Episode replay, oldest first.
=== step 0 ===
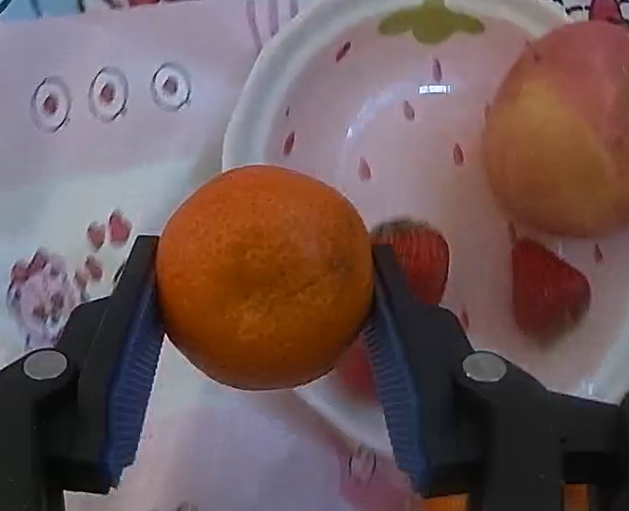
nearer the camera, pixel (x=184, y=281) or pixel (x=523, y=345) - pixel (x=184, y=281)
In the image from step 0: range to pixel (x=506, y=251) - 233 mm
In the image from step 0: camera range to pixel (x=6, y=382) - 76 mm
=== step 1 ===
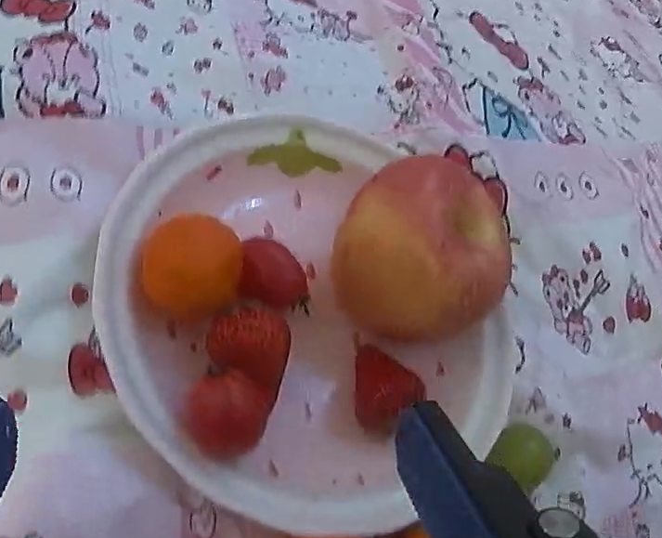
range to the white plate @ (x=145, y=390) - 197 mm
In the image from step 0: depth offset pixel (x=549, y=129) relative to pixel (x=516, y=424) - 107 mm
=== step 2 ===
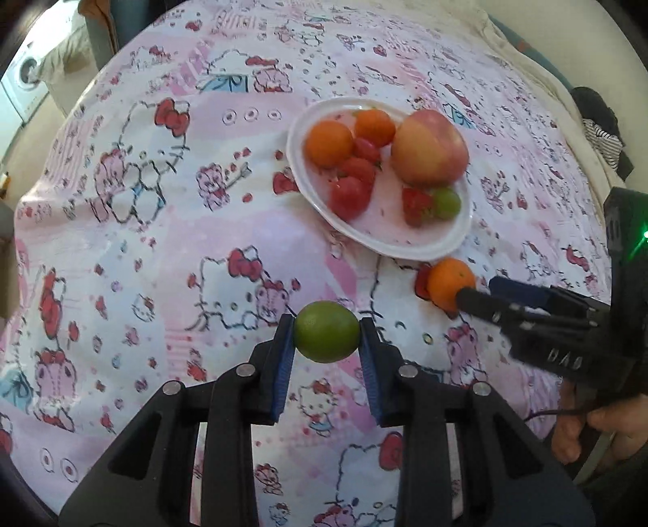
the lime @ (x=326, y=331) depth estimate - 107 mm
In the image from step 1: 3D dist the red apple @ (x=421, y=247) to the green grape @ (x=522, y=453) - 111 mm
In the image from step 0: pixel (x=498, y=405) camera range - 78 mm
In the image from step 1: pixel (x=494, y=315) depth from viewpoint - 284 mm
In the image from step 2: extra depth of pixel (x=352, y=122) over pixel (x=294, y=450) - 128 mm
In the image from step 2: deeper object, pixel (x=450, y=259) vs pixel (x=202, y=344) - pixel (x=450, y=259)
